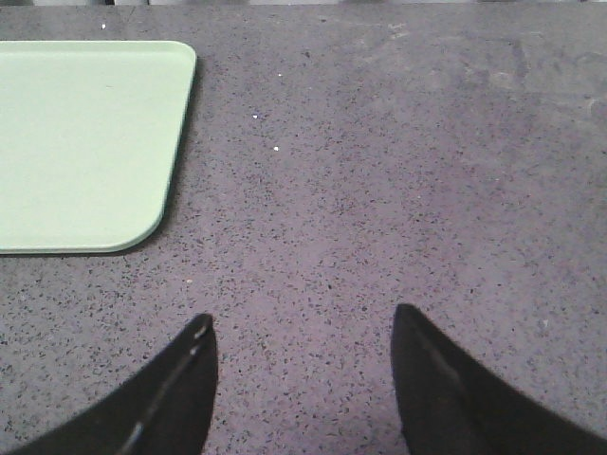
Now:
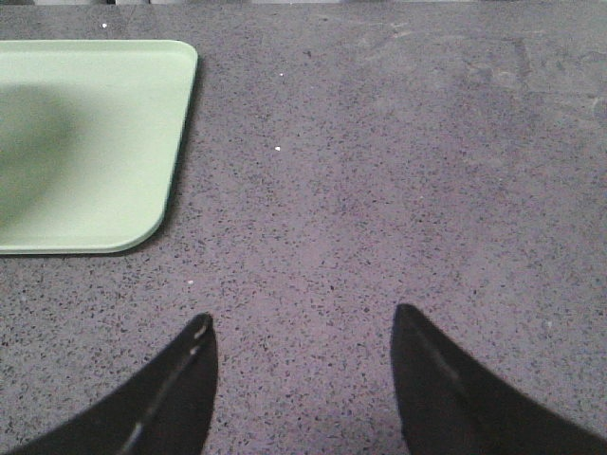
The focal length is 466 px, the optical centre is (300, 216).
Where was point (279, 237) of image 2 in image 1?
[277, 236]
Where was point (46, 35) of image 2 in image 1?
[46, 36]
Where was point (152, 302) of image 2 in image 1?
[150, 301]
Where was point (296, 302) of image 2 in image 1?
[294, 301]
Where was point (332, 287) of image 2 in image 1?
[330, 286]
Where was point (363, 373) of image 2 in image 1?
[361, 372]
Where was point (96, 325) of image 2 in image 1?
[95, 324]
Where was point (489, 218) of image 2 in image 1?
[486, 218]
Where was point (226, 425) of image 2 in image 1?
[224, 423]
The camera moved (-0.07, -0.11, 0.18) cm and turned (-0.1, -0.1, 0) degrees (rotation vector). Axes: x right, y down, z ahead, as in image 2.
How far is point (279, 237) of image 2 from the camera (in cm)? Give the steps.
Same point in image 1: (277, 236)
Lens distortion: small
Without the rotation = (277, 236) rotated by (0.1, 0.1, 0) degrees = (278, 235)
Disparity in y = 235 − 237 = -2 px, too small to triangulate
Depth ≈ 33.7 cm
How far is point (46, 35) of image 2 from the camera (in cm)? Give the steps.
Same point in image 1: (46, 36)
Lens distortion: small
Without the rotation = (46, 36) rotated by (0.1, 0.1, 0) degrees = (47, 35)
Disparity in x = 47 − 46 = 1 px, too small to triangulate
Depth ≈ 51.4 cm
